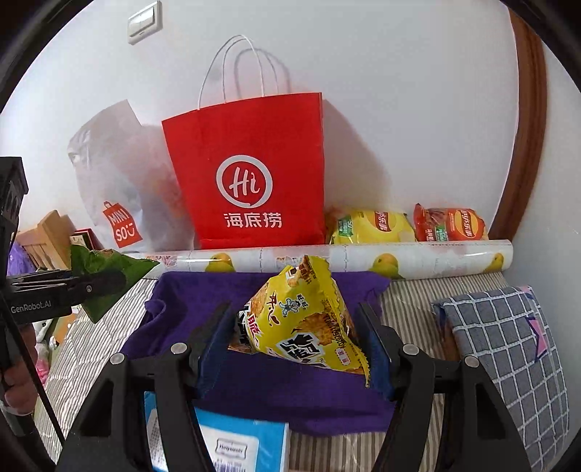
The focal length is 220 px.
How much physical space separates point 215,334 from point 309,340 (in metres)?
0.038

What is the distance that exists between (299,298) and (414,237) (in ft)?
1.188

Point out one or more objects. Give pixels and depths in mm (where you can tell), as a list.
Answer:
- green bag (109, 265): 138 mm
- blue box (240, 447)
- yellow snack bag (305, 319): 83 mm
- cloth (291, 392): 213 mm
- roll (399, 259): 303 mm

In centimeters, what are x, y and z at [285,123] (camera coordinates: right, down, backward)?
(-1.1, -15.2, -24.7)

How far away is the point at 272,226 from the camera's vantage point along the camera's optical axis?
34.6cm

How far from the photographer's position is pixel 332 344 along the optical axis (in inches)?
3.35

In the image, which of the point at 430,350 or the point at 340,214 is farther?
the point at 340,214

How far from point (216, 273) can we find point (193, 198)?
0.125m

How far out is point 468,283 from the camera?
30.8 centimetres

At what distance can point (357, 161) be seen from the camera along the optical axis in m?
0.379

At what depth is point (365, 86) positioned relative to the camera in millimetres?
288

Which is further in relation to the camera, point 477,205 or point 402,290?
point 477,205

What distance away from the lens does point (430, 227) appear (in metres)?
0.368

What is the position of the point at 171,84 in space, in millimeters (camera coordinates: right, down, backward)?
(-232, -305, -289)

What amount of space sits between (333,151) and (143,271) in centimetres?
34.7

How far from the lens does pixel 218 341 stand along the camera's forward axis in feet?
0.272

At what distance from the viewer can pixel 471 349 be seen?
0.185 metres

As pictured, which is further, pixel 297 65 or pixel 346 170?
pixel 346 170
